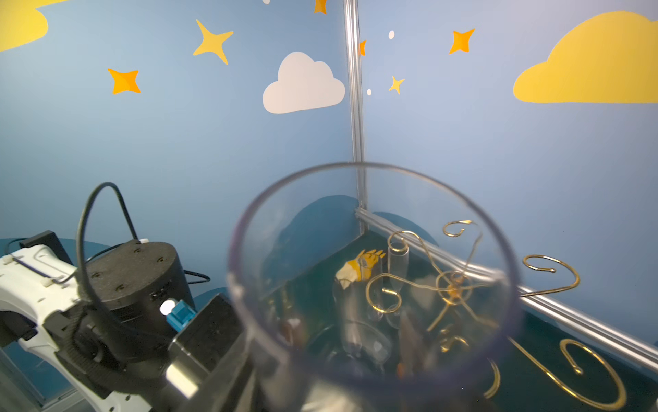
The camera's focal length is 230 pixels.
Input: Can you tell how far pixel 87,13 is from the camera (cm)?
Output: Its depth is about 45 cm.
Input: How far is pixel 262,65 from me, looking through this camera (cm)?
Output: 66 cm.
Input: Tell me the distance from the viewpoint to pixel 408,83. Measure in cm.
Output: Looks like 70 cm.
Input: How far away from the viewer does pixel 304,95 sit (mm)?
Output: Close to 757 mm.
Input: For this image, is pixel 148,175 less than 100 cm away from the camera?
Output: Yes
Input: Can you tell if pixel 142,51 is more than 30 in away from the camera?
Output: No
